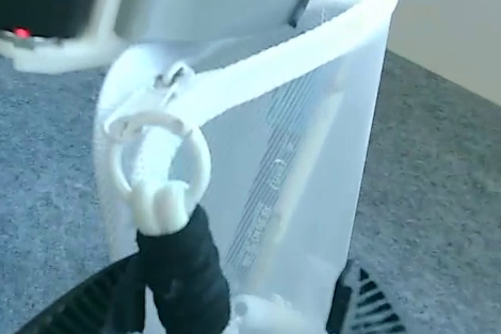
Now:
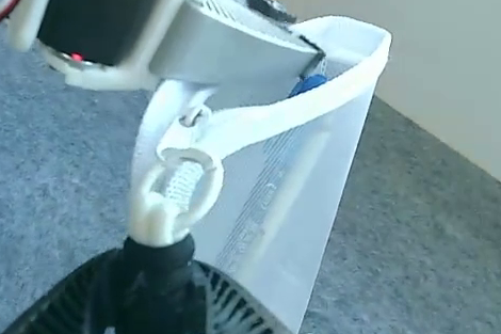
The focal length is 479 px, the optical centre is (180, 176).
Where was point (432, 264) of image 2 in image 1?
[475, 226]
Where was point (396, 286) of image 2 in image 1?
[438, 256]
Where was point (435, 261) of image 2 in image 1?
[479, 223]
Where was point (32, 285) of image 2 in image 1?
[43, 303]
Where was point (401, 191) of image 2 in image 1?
[432, 151]
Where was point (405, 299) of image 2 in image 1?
[451, 269]
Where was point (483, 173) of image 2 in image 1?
out of view
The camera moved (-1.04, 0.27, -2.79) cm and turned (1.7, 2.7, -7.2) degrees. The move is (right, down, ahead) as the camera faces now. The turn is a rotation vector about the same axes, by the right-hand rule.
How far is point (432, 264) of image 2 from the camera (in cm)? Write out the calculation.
In image 1: (475, 226)
Lens distortion: small
Without the rotation = (475, 226) rotated by (-1.7, -2.7, 7.2) degrees = (437, 273)
Disparity in y = 273 − 264 = 9 px, too small to triangulate
Estimated depth ≈ 40.0 cm
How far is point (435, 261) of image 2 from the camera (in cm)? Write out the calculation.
In image 1: (479, 223)
Lens distortion: small
Without the rotation = (479, 223) rotated by (-1.7, -2.7, 7.2) degrees = (441, 271)
Disparity in y = 271 − 261 = 10 px
Pixels from centre = 271 − 176 = 95 px
Depth = (focal length × move down − pixels from centre × move ahead) ÷ disparity = (479 × 0.27 − 95 × (-2.79)) ÷ 10 = (129.33 − (-265.05)) ÷ 10 = 394.38 ÷ 10 = 39.4 cm
